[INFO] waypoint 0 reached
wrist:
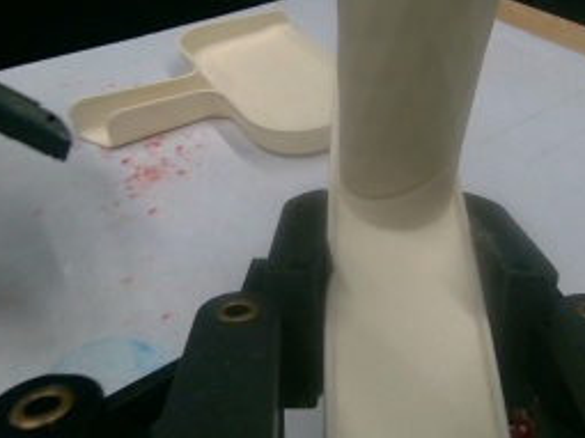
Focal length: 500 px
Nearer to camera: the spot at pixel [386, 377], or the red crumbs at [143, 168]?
The spot at pixel [386, 377].
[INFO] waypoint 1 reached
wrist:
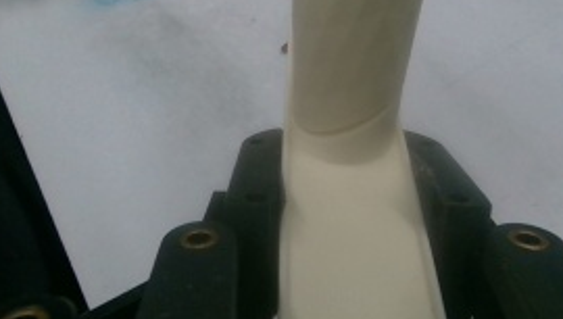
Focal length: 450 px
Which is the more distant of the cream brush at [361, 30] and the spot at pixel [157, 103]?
The spot at pixel [157, 103].
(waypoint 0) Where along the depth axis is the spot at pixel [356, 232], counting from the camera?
94mm.
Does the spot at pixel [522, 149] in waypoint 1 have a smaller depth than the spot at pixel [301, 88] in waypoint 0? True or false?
True.
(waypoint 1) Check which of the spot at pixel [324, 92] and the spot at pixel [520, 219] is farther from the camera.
The spot at pixel [520, 219].
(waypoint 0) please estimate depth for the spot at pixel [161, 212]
263mm.
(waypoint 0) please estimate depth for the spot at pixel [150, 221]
258mm.
